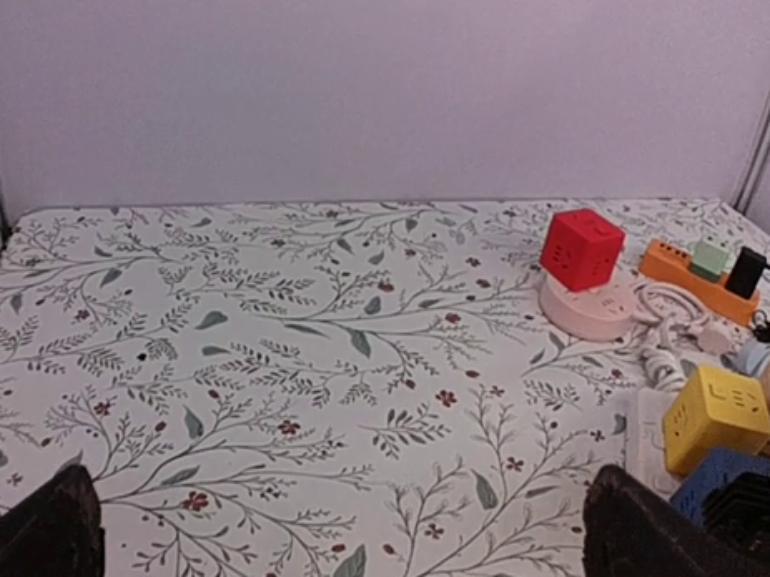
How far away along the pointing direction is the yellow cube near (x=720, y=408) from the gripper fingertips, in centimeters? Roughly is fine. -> 17 cm.
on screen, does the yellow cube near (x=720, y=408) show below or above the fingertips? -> Above.
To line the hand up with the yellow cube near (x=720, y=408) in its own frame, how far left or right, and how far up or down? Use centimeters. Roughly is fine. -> 26 cm to the right / 16 cm down.
